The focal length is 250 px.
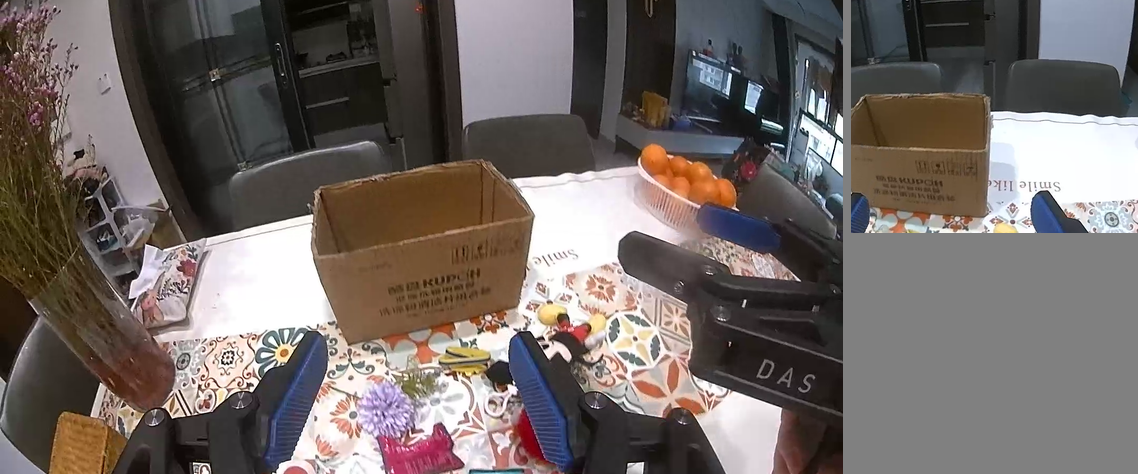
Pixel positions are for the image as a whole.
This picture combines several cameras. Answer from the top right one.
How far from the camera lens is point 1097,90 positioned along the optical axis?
0.710 meters

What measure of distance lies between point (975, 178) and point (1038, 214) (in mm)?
224

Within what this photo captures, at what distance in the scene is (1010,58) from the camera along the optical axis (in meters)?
1.685

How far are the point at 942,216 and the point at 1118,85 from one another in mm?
639

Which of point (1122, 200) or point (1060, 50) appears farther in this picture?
point (1060, 50)

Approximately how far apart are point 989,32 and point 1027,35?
1.112 feet

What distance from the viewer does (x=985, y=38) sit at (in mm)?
1624

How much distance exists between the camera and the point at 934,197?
35.3 cm

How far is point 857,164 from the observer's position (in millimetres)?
317

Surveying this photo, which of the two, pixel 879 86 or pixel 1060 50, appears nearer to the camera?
pixel 879 86

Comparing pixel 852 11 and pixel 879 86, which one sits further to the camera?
pixel 852 11

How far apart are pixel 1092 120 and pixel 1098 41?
3.001 ft

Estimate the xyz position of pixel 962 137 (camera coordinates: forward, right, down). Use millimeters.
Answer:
(467, -60, 40)

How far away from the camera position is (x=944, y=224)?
1.213ft

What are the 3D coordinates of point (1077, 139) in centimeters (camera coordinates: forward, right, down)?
(57.4, 20.1, 5.3)

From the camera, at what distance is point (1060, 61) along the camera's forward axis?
720mm

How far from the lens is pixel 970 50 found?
3.350 metres
